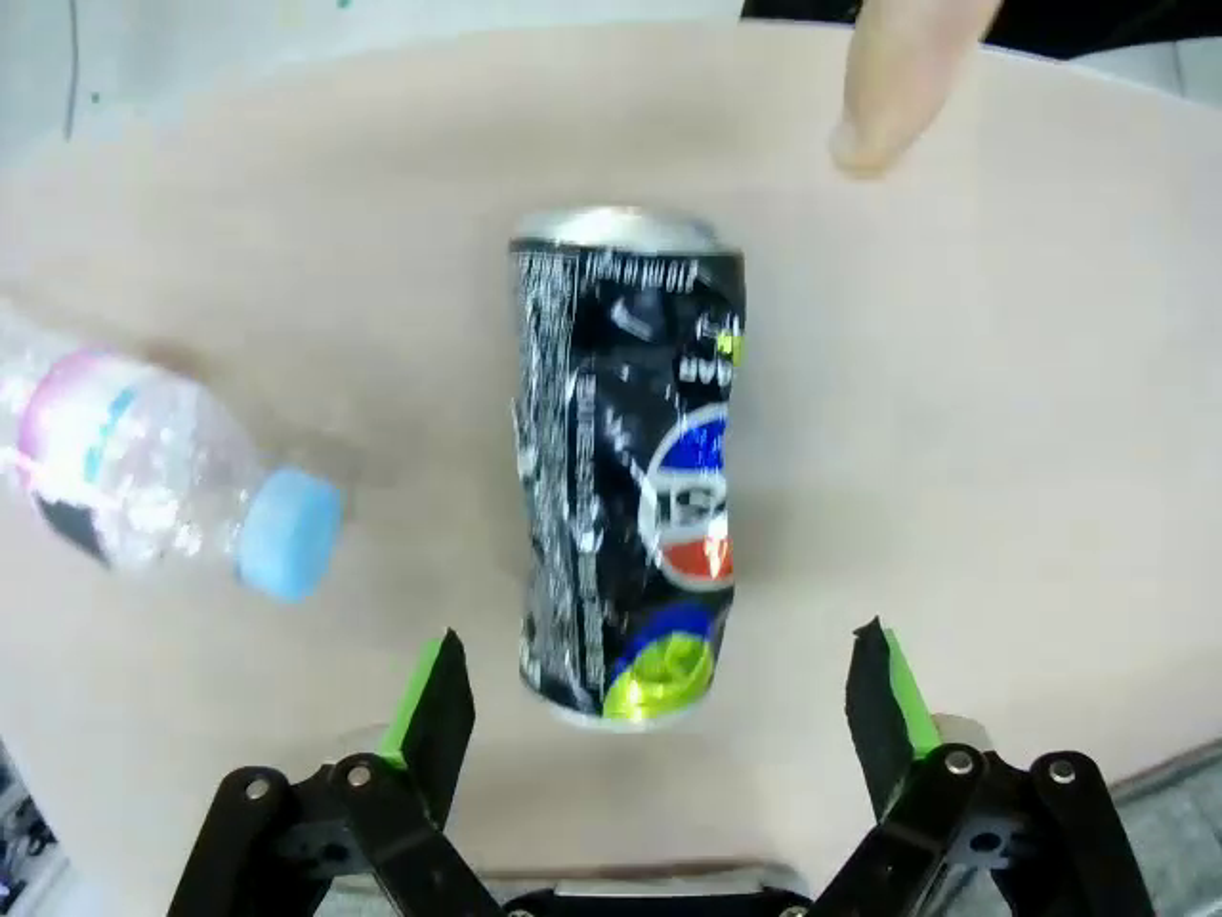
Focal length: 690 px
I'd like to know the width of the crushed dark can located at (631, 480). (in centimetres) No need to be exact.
Close to 5 cm.

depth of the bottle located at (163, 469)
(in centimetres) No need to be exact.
Looks like 14 cm.

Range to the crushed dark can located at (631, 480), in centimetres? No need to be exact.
Depth: 14 cm.

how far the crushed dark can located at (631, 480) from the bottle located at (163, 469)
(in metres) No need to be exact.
Around 0.11 m, point to point.

